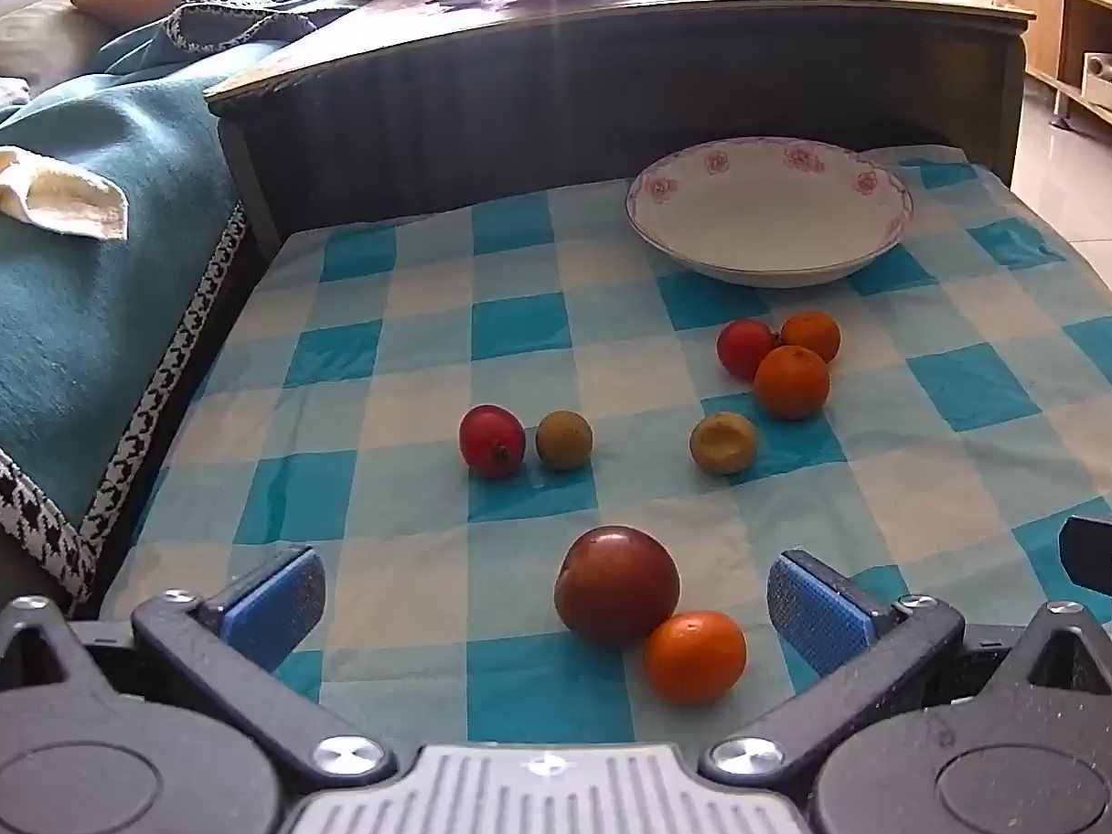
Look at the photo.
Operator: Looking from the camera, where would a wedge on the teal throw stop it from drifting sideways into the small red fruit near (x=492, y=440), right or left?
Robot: Right
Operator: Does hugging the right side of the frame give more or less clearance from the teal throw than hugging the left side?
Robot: More
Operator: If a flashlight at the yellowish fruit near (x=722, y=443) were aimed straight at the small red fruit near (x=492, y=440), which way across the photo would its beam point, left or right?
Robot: Left
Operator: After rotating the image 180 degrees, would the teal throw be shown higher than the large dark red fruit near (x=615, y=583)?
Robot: No
